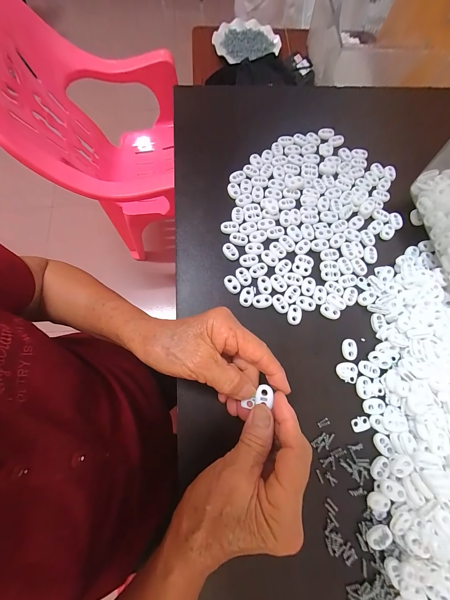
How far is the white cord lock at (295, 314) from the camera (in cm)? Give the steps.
Endpoints: (294, 304), (294, 325)
Physical span ≈ 2.3 cm
Span in pixels = 325 - 304 = 21 px
Focal length ≈ 240 px
Distance from the camera = focal length * physical span / span in pixels = 240 * 2.3 / 21 = 26.3 cm
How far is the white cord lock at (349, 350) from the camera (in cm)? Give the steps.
Endpoints: (349, 338), (349, 361)
Physical span ≈ 2.4 cm
Span in pixels = 361 - 338 = 23 px
Distance from the camera = focal length * physical span / span in pixels = 240 * 2.4 / 23 = 25.0 cm
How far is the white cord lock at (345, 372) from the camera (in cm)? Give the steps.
Endpoints: (335, 371), (358, 371)
Physical span ≈ 2.4 cm
Span in pixels = 358 - 335 = 23 px
Distance from the camera = focal length * physical span / span in pixels = 240 * 2.4 / 23 = 25.0 cm
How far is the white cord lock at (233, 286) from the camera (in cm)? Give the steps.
Endpoints: (226, 276), (238, 293)
Physical span ≈ 2.3 cm
Span in pixels = sqrt((238 - 226)^2 + (293 - 276)^2) = 21 px
Distance from the camera = focal length * physical span / span in pixels = 240 * 2.3 / 21 = 26.3 cm
